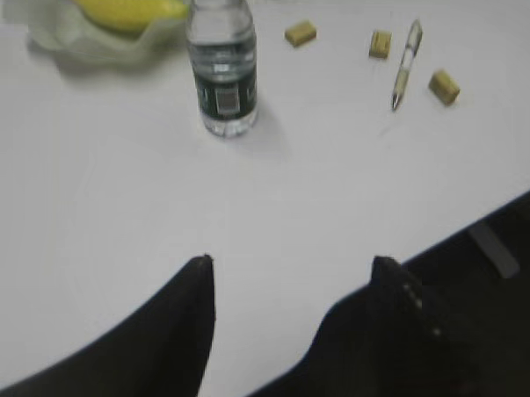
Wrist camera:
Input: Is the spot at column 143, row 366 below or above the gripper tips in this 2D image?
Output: below
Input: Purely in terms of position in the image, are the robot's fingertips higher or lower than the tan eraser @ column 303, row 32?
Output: lower
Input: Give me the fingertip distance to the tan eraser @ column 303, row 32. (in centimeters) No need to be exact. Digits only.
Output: 43
